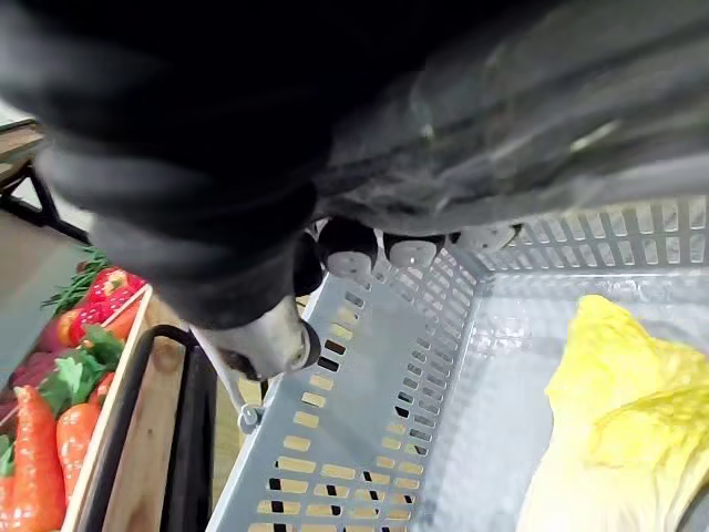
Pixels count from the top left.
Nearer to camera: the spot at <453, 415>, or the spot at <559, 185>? The spot at <559, 185>.
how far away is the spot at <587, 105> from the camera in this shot 49 mm.
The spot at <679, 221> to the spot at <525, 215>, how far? Around 212 mm.
